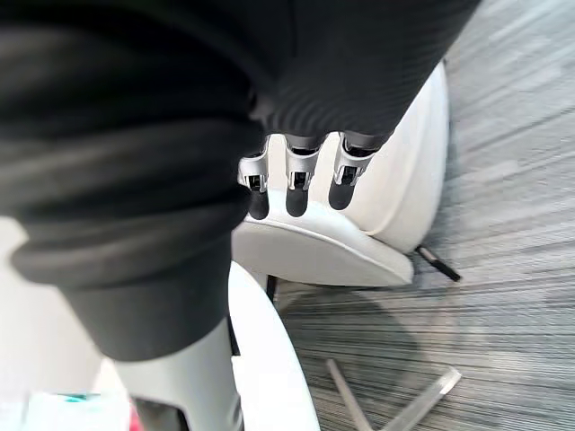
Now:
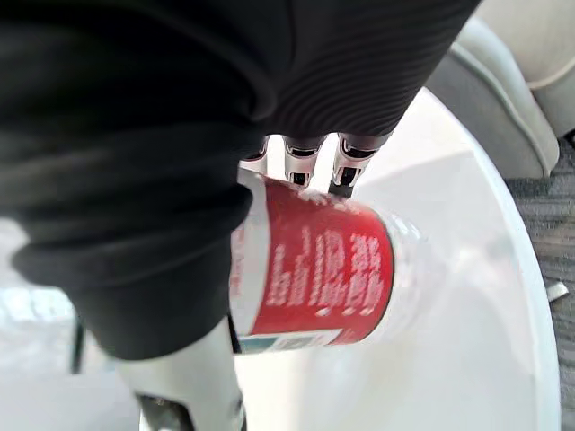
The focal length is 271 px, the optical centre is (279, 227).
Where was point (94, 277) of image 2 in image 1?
on the gripper
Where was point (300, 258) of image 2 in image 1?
out of view
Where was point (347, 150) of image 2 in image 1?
on the gripper
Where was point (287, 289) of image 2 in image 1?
out of view
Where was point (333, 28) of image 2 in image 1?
on the gripper
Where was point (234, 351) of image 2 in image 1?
on the gripper
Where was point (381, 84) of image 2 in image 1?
on the gripper
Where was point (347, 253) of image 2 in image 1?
out of view
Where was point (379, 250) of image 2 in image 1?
out of view
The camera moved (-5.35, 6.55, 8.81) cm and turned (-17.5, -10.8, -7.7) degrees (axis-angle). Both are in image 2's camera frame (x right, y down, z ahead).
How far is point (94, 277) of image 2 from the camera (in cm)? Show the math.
Same point in image 1: it moves with the camera, so can't triangulate
Estimated depth ≈ 4.9 cm
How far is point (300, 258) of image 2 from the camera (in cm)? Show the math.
Same point in image 1: out of view, so can't triangulate
Estimated depth ≈ 9.1 cm
